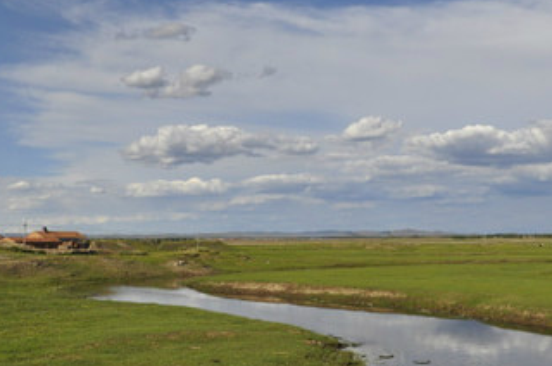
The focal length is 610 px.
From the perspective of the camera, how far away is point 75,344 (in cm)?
4030

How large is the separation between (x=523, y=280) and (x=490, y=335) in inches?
1122

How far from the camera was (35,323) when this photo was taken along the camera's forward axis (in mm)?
49673

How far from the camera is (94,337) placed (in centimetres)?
4277

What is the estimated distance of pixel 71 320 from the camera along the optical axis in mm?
51853

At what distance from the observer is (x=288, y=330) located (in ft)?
158

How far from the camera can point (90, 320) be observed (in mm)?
51880

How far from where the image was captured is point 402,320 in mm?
56727

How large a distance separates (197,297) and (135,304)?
650 inches

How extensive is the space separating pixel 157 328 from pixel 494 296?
3304cm

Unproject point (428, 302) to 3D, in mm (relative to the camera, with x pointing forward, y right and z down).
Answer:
(62757, 15952, 12499)

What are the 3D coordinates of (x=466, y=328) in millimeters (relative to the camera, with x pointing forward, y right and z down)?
(50628, 16133, 12341)

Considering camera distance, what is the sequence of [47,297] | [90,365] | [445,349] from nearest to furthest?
[90,365] → [445,349] → [47,297]

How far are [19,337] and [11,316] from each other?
458 inches

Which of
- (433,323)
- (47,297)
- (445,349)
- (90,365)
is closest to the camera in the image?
(90,365)

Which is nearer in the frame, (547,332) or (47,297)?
(547,332)

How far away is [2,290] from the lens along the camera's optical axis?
259 ft

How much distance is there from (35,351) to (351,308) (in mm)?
35945

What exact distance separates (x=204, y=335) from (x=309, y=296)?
3238 centimetres

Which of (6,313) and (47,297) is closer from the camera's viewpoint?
(6,313)

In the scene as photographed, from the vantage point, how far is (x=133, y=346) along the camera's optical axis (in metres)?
40.3

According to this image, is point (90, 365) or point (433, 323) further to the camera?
point (433, 323)

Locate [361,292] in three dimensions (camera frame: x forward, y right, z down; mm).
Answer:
(71721, 10168, 12845)
